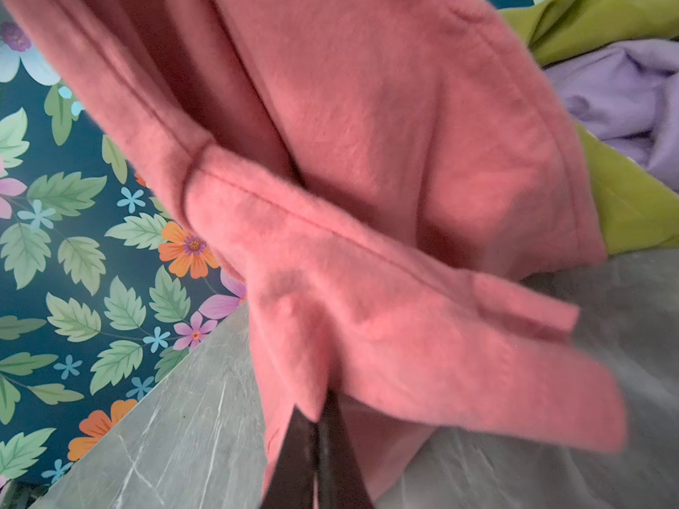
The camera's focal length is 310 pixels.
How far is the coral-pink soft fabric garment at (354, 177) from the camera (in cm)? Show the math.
Actual size ≈ 11.5 cm
Edges: (218, 253), (541, 74)
Size in pixels = √((541 − 218)² + (253 − 74)²) = 369 px
Depth = focal length × actual size / size in pixels = 310 × 11.5 / 369 = 9.7 cm
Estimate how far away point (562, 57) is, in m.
0.185
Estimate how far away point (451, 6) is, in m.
0.089
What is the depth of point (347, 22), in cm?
8.3
